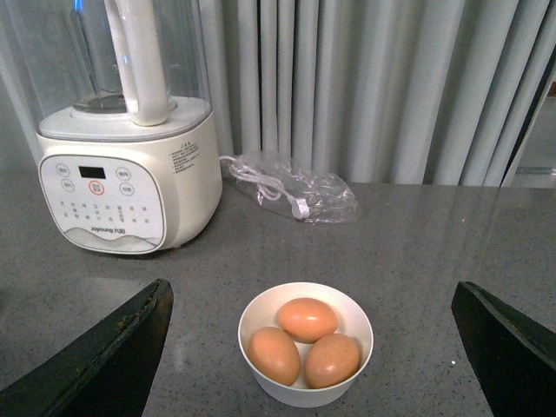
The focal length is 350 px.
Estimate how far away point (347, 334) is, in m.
0.33
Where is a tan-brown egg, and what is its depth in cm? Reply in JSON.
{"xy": [273, 354], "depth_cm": 28.8}
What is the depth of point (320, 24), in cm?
52.9
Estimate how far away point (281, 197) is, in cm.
58.3
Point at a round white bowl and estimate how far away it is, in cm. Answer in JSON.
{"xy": [259, 314], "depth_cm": 33.5}
